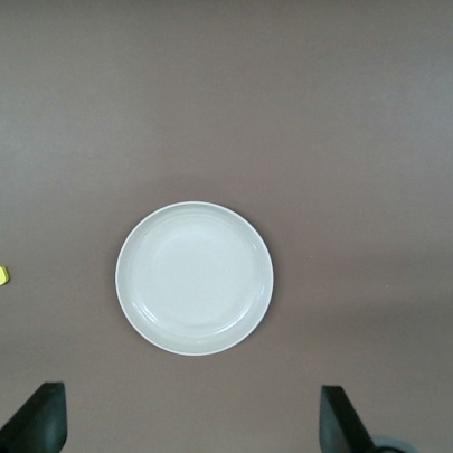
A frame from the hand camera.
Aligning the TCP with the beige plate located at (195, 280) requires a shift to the left.
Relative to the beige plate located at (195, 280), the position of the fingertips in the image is lower.
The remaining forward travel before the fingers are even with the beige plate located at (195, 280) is 16 in.
